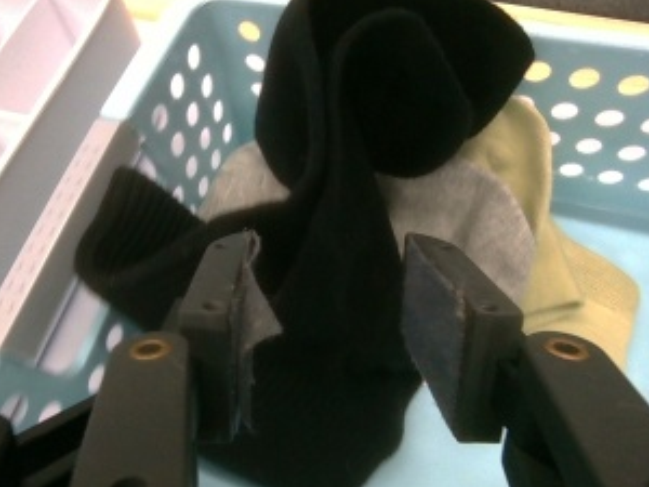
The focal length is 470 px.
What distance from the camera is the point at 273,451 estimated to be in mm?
166

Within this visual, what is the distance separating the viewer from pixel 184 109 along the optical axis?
0.177m

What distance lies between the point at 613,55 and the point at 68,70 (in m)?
0.184

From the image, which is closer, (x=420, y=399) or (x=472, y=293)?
(x=472, y=293)

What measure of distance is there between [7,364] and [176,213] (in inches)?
2.56

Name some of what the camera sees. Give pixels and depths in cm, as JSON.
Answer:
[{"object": "grey sock", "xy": [464, 215], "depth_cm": 18.7}, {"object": "black sock", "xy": [401, 85], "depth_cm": 15.1}, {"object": "basket", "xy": [639, 141], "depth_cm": 18.1}, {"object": "pale green sock", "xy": [574, 280], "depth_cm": 18.2}]

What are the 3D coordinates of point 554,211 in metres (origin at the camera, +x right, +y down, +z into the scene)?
(0.101, -0.014, 0.217)

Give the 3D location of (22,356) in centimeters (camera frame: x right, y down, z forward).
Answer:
(-8.5, 3.2, 12.5)

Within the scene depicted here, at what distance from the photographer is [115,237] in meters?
0.138

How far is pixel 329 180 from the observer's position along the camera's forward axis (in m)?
0.134

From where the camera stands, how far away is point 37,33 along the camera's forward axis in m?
0.217

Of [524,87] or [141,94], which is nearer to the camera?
[141,94]

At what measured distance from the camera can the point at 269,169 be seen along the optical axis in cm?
19.5

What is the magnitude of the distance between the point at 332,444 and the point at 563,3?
1.315 m

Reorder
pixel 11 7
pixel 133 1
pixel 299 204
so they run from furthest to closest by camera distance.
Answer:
pixel 133 1 > pixel 11 7 > pixel 299 204

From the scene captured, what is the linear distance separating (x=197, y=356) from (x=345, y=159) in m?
0.081

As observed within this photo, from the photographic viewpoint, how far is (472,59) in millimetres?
159

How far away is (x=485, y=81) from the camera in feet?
0.533
